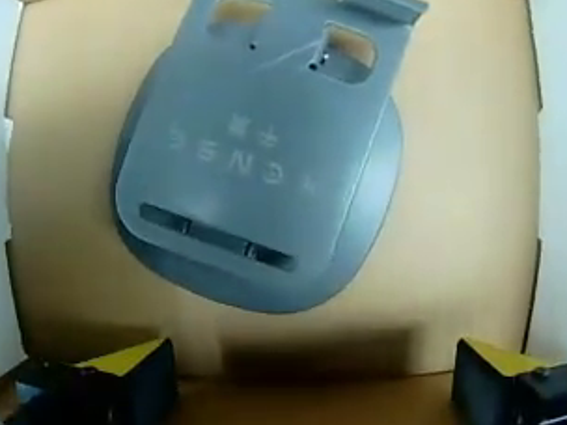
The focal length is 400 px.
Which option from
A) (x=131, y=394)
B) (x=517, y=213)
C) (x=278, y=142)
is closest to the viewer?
(x=131, y=394)

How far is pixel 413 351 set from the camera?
0.417ft

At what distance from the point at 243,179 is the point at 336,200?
0.97 inches

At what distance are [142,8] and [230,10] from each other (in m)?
0.034

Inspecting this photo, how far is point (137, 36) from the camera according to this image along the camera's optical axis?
0.392ft

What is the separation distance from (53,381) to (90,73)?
0.335 ft

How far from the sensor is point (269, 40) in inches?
3.93

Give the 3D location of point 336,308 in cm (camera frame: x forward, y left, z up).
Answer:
(12.6, -1.7, -3.2)

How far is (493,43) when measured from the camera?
0.120 m

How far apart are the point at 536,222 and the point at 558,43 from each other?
2.63 inches

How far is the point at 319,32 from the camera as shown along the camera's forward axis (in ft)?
0.321

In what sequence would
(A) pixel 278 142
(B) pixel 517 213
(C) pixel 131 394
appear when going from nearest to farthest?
(C) pixel 131 394 < (A) pixel 278 142 < (B) pixel 517 213

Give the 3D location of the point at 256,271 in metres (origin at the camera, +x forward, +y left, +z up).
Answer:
(0.106, 0.007, -0.016)

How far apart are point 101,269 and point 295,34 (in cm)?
10.1

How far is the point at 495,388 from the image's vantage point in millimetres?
76

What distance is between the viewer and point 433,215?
0.400 feet

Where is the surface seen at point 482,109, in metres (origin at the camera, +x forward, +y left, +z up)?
(0.123, -0.069, 0.037)

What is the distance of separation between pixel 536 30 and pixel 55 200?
0.630 feet

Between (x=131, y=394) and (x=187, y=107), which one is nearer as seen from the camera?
(x=131, y=394)

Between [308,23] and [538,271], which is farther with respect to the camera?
[538,271]

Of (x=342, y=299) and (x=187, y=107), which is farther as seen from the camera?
(x=342, y=299)

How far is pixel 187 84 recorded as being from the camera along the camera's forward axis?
0.102 metres

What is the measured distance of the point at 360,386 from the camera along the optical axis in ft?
0.415
